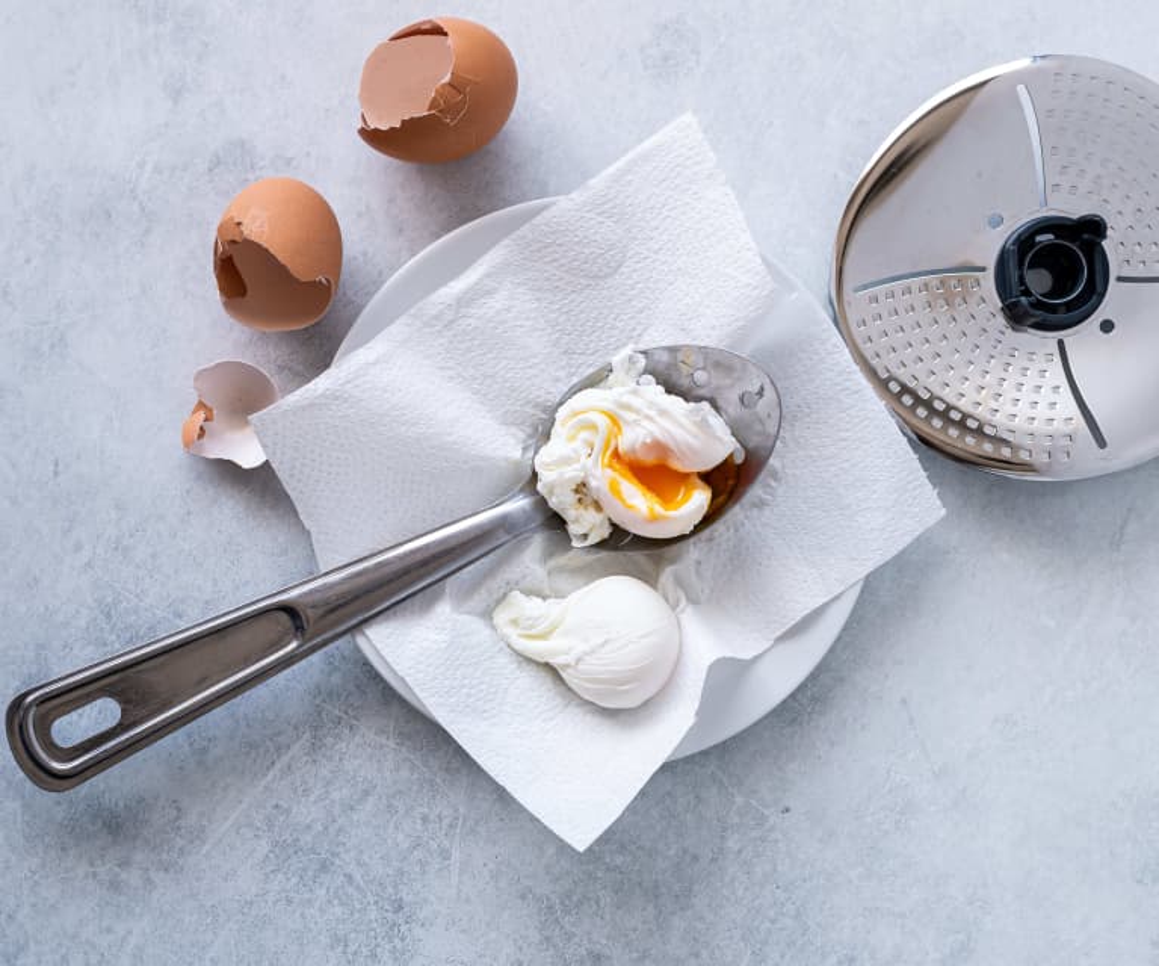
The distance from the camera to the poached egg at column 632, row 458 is 58.3cm.
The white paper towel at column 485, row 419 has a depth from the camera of 59.8cm.
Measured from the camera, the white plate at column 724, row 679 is 60.1cm away.
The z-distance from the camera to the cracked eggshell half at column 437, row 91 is 57.8cm.
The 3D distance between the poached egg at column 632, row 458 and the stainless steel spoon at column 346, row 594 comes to 10.7cm.
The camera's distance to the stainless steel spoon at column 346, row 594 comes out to 57.7cm.
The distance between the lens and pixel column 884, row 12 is 64.3cm.
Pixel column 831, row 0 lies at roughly 64.2cm from the camera.
